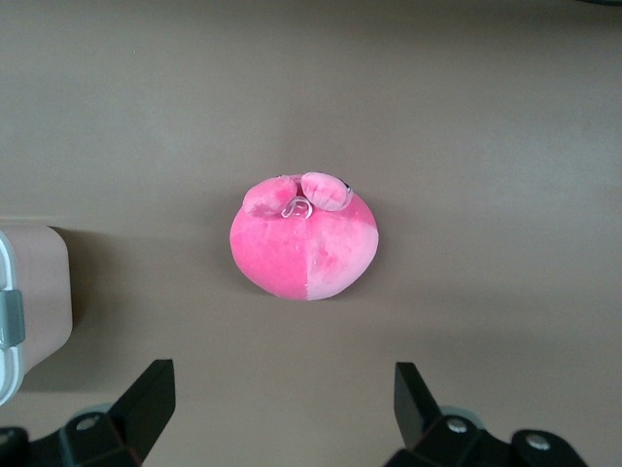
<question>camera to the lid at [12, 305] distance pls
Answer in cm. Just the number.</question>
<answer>42.5</answer>
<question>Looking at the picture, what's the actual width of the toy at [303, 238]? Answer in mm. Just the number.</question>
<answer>185</answer>
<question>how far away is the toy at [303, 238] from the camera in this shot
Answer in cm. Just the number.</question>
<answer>41.8</answer>
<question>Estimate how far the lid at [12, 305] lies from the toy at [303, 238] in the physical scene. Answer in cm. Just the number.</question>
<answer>34.1</answer>
